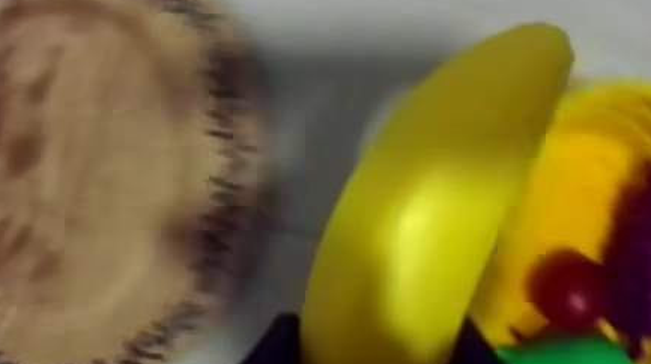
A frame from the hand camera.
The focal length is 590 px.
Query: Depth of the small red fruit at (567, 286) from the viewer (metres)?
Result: That's 0.306 m.
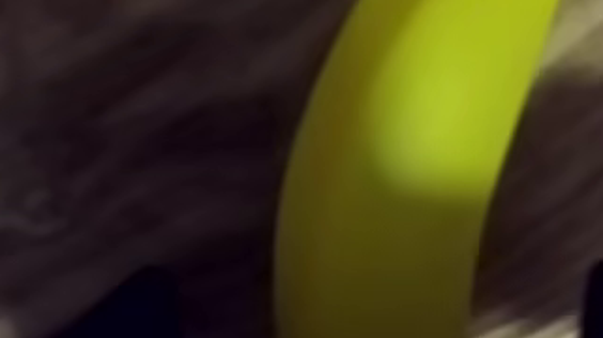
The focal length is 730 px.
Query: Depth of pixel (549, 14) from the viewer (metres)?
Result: That's 0.095 m.
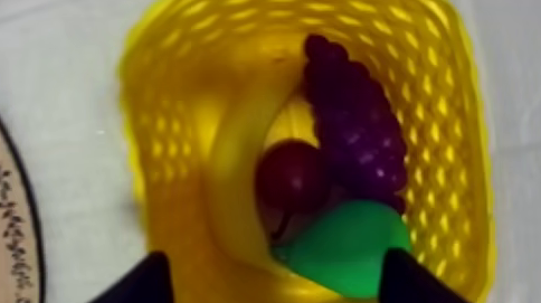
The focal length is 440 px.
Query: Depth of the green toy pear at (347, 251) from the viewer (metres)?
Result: That's 0.245 m.
